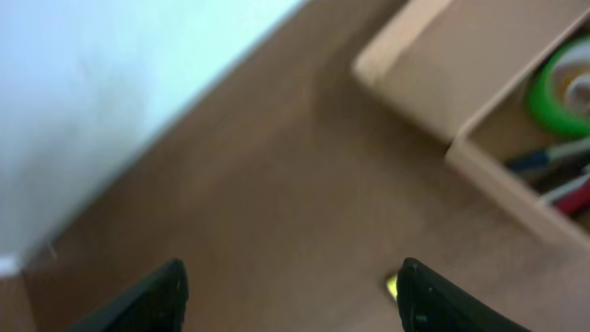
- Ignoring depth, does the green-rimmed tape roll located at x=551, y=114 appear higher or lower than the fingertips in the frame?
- Higher
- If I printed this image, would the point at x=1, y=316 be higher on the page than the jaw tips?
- No
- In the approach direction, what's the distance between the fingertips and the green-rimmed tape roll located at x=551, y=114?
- 23.7 centimetres
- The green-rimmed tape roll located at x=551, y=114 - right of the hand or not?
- Yes
